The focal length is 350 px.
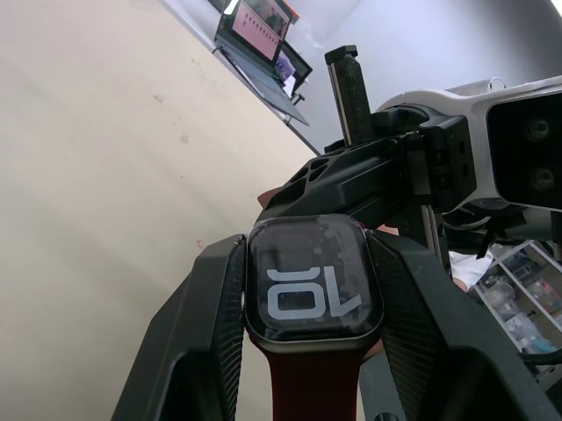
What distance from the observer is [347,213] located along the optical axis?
0.393ft

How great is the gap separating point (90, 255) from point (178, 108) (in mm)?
232

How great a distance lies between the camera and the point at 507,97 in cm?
12.7

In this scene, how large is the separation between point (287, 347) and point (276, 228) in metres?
0.033

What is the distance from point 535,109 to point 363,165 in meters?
0.061

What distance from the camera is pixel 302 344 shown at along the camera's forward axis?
0.077 m

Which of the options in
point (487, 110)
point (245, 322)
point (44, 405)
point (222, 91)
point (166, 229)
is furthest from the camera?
point (222, 91)

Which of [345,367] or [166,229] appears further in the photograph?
[166,229]

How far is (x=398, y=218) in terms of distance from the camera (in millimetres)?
152

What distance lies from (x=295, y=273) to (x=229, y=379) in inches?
1.17

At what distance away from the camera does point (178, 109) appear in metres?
0.348

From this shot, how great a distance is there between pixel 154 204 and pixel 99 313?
0.291 feet

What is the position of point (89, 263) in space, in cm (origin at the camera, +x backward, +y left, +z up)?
(-15.1, 8.4, -2.2)

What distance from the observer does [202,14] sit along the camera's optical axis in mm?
1083

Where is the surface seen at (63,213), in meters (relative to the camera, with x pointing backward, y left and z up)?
(-0.159, 0.100, -0.001)

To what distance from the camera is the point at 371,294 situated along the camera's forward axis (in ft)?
0.272

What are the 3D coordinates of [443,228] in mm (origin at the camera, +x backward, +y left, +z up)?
(-155, -73, -7)

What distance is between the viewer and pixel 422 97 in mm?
156

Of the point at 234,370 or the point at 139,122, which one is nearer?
the point at 234,370

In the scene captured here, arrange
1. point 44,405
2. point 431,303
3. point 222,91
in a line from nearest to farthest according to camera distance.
point 431,303 < point 44,405 < point 222,91

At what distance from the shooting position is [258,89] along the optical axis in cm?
89.9

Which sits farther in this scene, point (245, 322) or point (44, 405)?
point (44, 405)

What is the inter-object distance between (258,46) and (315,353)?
44.81 inches
